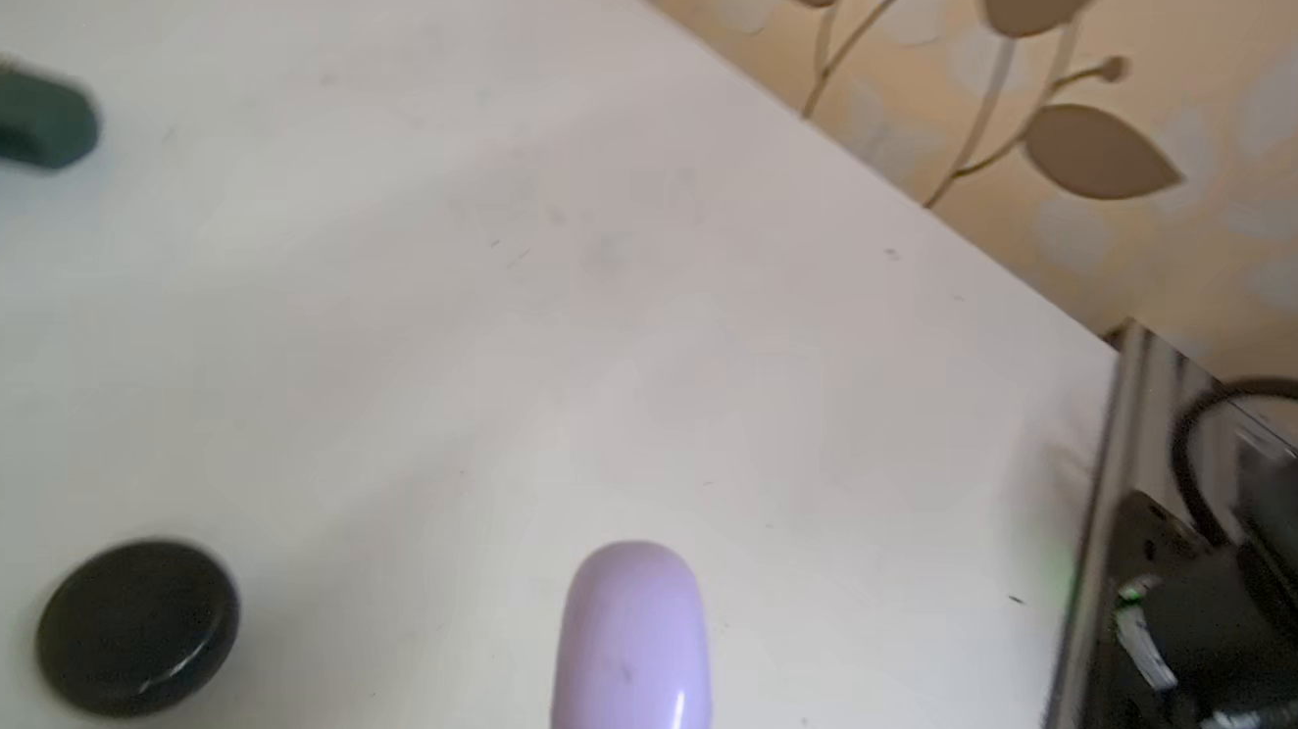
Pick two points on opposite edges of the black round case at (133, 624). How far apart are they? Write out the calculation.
Actual size ≈ 4.9 cm
Opposite edges: (89, 559), (184, 698)
Apparent size = √((184 - 89)² + (698 - 559)²) = 168 px
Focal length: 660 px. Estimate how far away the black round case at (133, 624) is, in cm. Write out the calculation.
Distance from the camera = focal length · actual size / apparent size = 660 · 4.9 / 168 = 19.3 cm
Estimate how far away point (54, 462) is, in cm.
22.5
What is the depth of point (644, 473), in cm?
29.9
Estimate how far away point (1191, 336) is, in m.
0.529
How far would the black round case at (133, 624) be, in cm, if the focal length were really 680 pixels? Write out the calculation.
Distance from the camera = focal length · actual size / apparent size = 680 · 4.9 / 168 = 19.8 cm
